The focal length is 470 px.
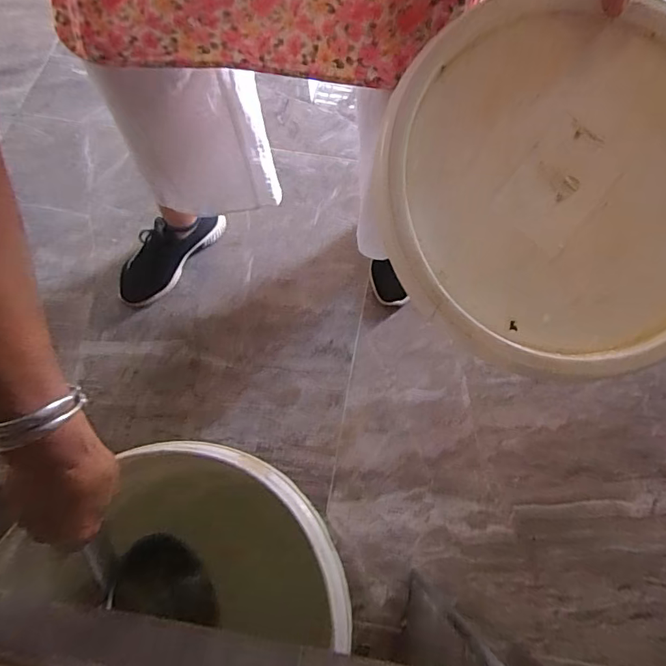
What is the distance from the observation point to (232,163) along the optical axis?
66.8cm

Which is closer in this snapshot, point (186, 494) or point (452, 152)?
point (452, 152)

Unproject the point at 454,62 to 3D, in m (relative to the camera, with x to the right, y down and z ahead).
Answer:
(0.095, -0.211, 0.349)

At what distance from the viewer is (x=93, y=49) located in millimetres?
471

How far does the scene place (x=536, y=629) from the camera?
2.204 ft

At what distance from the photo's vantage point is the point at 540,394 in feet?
2.569

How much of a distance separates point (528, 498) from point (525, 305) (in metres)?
0.496

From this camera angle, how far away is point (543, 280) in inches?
14.27

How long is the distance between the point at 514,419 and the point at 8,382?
0.701 meters

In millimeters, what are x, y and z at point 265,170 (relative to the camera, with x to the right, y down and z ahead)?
(-100, -245, 707)

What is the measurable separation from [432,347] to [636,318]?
0.473 meters

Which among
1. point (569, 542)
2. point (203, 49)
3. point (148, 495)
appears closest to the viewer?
point (203, 49)

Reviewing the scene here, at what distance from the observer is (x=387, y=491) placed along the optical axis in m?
0.751

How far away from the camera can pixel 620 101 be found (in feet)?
1.156

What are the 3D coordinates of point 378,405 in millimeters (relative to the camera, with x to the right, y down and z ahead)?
(80, 121, 801)

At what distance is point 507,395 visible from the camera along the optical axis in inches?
30.99

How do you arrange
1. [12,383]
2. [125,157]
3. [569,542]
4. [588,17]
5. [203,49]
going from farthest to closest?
[125,157]
[569,542]
[203,49]
[588,17]
[12,383]

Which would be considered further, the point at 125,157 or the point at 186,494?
the point at 125,157

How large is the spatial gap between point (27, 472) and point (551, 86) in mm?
475

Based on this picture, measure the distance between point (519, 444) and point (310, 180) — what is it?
0.638 meters

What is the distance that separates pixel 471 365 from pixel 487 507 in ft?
0.746

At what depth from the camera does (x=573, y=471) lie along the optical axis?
0.742m
